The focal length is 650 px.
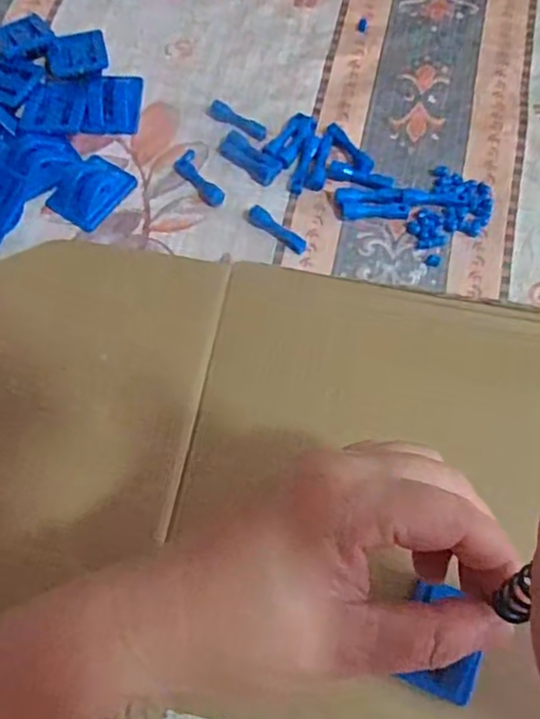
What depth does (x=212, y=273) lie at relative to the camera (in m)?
0.353

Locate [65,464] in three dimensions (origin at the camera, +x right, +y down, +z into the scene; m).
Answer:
(-0.096, 0.050, 0.302)

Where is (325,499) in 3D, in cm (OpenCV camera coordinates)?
(1.6, 4.1, 18.4)

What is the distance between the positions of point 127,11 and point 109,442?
31.1 cm

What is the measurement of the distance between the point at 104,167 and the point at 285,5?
17.9 centimetres

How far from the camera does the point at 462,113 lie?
1.334 ft

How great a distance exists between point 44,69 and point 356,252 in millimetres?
229

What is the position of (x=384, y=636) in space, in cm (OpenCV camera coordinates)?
(3.4, 8.2, 18.7)

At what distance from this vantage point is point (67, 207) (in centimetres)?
37.6

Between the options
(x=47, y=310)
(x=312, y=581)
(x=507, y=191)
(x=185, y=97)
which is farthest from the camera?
(x=185, y=97)

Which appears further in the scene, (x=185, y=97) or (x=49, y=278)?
(x=185, y=97)

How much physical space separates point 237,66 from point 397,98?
10.4 cm

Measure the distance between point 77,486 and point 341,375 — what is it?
0.139m

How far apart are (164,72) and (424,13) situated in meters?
0.179

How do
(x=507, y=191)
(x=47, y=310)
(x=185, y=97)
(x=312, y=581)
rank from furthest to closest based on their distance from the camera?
(x=185, y=97), (x=507, y=191), (x=47, y=310), (x=312, y=581)

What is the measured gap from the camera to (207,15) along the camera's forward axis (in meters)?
0.454

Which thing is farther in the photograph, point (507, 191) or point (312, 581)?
point (507, 191)

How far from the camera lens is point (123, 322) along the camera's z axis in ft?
1.111

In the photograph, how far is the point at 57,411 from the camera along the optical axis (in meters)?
0.314

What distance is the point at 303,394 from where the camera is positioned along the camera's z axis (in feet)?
1.069

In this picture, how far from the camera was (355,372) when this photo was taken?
12.98 inches

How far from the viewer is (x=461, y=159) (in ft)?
1.282

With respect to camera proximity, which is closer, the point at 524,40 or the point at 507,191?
the point at 507,191
